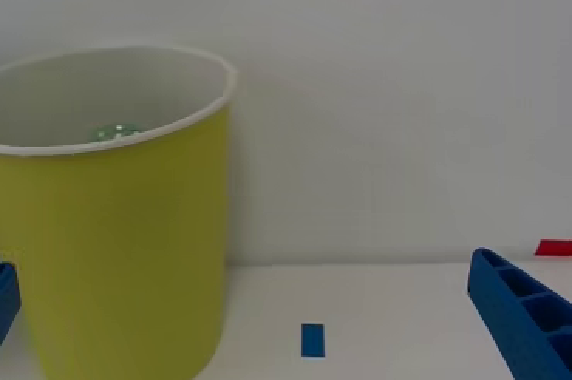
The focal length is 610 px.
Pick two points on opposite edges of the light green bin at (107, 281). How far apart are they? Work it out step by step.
Actual size ≈ 27.9 cm
Edges: (67, 53), (200, 369)
Size in pixels = √((200 − 67)² + (369 − 53)²) = 343 px
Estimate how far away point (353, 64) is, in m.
0.53
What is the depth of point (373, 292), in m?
0.56
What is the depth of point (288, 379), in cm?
46.9
